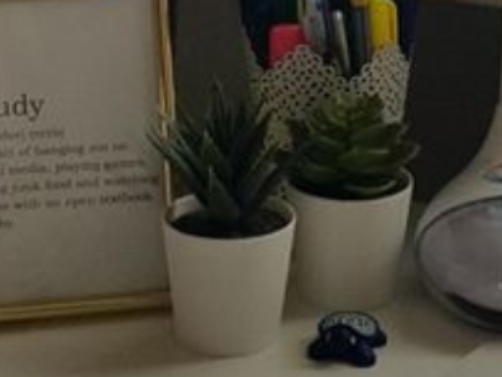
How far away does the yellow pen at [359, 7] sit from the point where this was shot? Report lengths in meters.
1.47
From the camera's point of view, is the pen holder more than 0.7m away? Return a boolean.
True
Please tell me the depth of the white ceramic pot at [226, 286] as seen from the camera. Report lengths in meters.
1.39
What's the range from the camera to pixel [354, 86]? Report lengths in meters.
1.47
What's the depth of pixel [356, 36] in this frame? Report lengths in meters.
1.47
